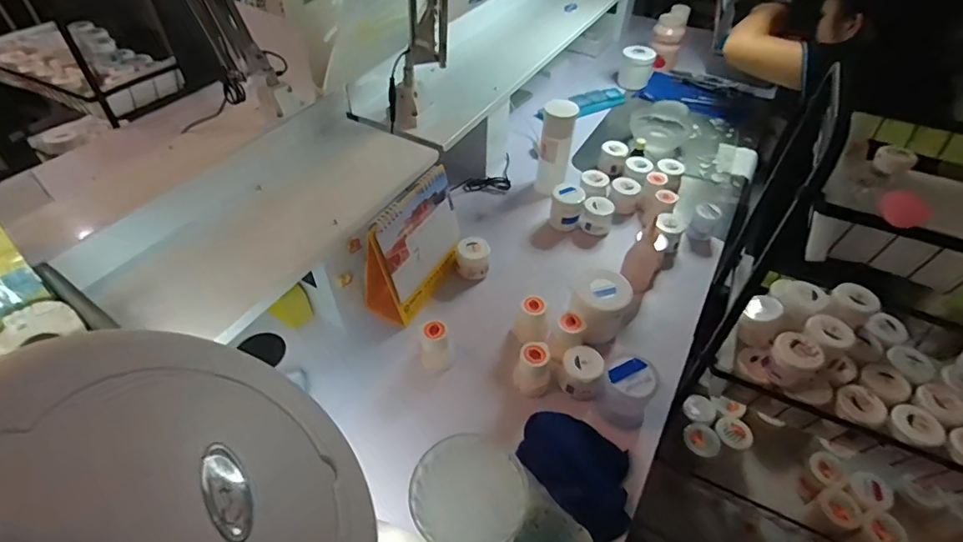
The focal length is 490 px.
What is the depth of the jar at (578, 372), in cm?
62.6
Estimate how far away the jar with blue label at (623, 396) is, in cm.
60.1
